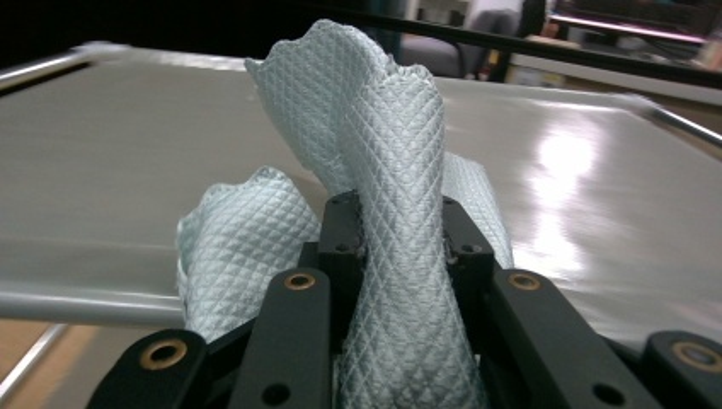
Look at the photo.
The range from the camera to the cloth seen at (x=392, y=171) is 89 millimetres.
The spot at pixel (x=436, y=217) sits 85 millimetres from the camera.
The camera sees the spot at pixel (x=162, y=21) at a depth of 1142 millimetres.
